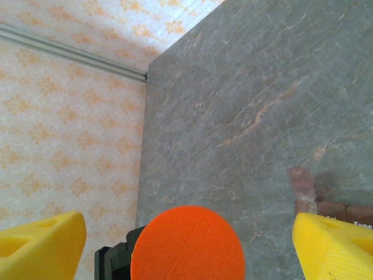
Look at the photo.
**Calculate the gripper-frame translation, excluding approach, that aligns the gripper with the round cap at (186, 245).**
1mm left / 16mm down.

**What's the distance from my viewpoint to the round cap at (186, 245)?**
Approx. 103mm.

